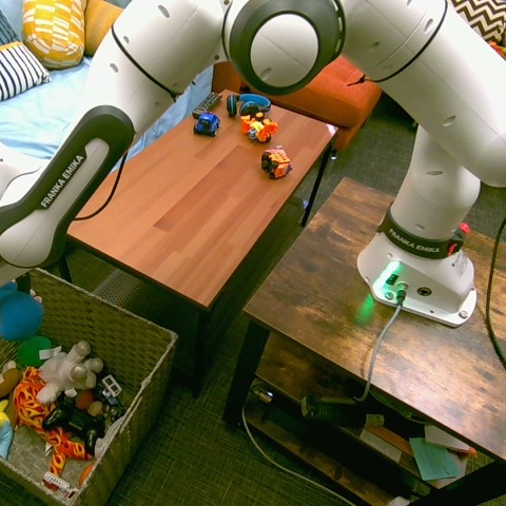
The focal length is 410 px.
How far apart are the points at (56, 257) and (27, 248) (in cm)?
4.3
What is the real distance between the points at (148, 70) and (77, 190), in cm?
16.3
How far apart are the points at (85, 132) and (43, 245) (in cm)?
15.7
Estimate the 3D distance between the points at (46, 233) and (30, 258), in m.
0.043
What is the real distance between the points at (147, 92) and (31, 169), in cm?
21.5
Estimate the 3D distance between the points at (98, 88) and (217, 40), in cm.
14.9
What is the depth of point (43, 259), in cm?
54.5
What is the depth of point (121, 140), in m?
0.486
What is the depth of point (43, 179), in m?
0.493
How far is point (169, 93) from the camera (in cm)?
49.9
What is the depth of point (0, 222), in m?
0.513
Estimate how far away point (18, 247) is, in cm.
52.2
